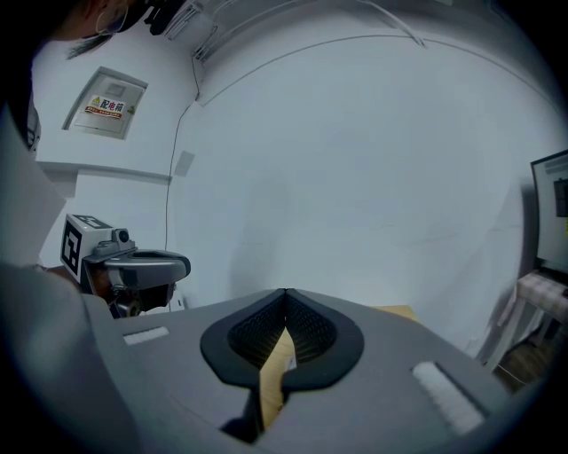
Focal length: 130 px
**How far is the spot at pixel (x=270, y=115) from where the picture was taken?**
The spot at pixel (x=270, y=115) sits about 21.9 inches away.

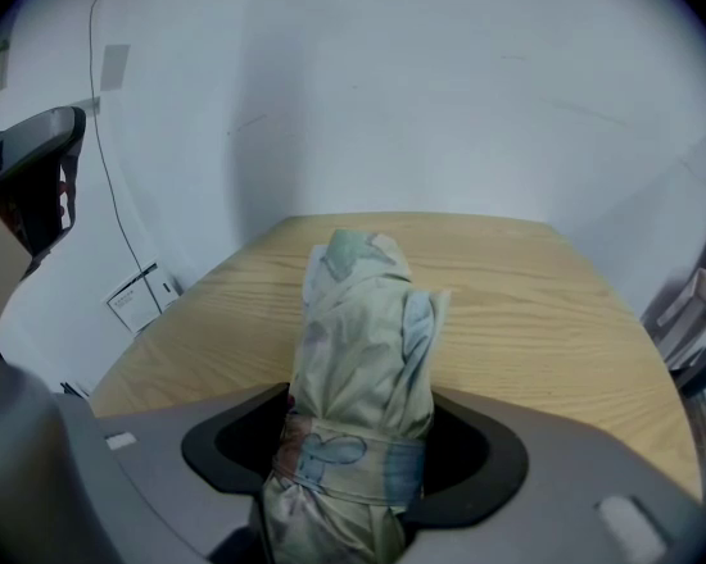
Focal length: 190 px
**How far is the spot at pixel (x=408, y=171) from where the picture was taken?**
The spot at pixel (x=408, y=171) sits about 13.1 inches away.

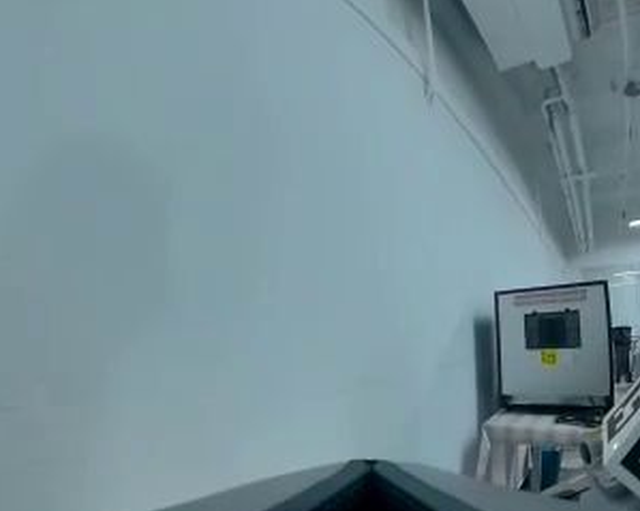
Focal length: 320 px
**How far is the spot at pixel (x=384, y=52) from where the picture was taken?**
The spot at pixel (x=384, y=52) sits about 42.4 inches away.

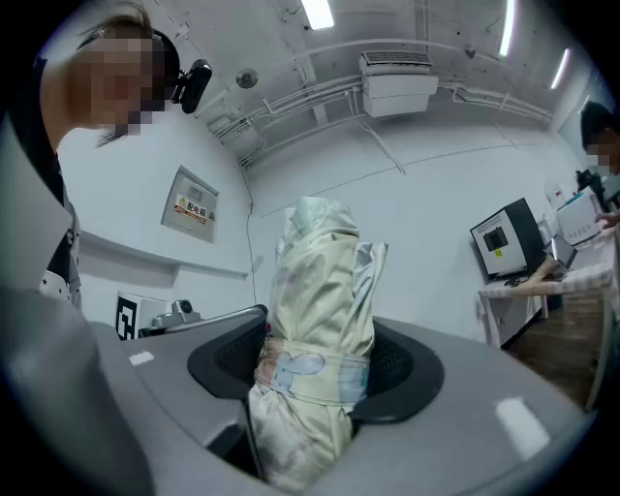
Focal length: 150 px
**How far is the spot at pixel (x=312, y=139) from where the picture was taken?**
The spot at pixel (x=312, y=139) sits about 70.8 inches away.

